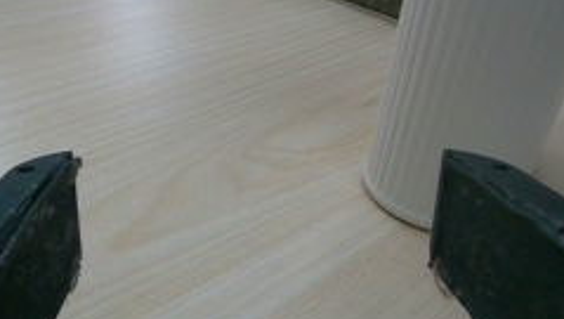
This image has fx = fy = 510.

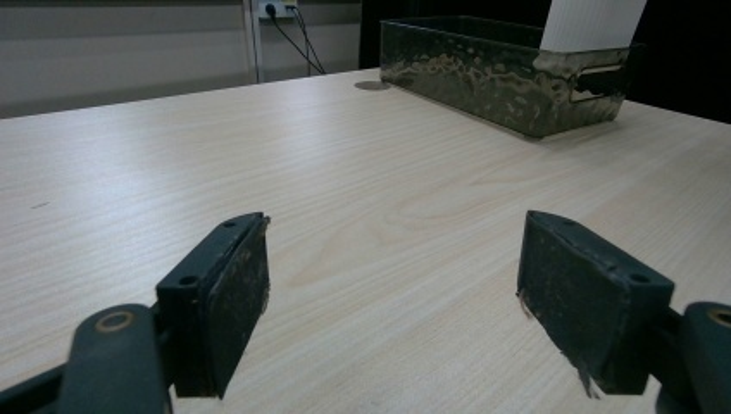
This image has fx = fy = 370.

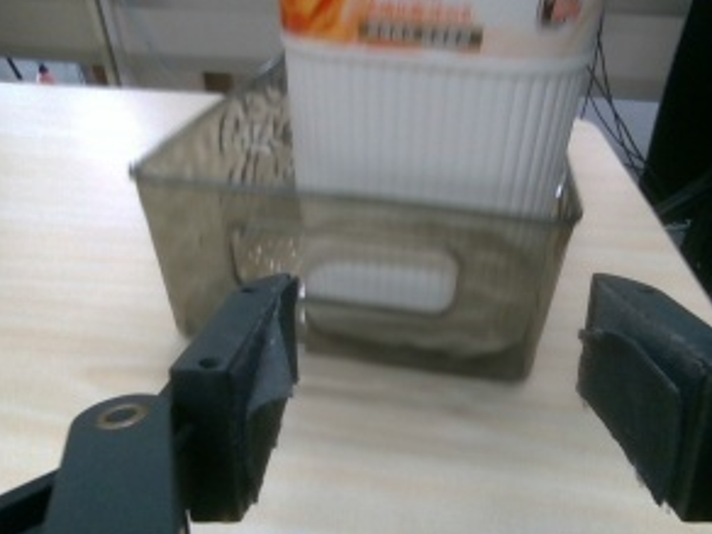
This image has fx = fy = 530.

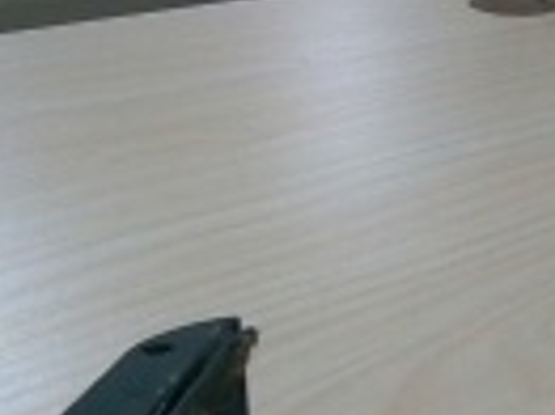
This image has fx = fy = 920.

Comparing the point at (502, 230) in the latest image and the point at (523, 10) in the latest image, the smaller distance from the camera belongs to the point at (502, 230) in the latest image.
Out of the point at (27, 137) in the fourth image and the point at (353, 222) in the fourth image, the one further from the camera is the point at (27, 137) in the fourth image.
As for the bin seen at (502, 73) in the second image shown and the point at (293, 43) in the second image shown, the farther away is the point at (293, 43) in the second image shown.
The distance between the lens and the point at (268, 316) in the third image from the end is 7 in.
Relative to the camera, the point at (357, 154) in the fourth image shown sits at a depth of 13 in.
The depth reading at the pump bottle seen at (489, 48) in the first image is 7 in.
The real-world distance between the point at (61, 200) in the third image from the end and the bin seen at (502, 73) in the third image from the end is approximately 14 in.
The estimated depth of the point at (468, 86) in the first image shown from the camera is 7 in.
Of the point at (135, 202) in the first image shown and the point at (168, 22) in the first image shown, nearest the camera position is the point at (135, 202) in the first image shown.
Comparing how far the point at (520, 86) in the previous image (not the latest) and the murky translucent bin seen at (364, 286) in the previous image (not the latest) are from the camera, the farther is the murky translucent bin seen at (364, 286) in the previous image (not the latest).
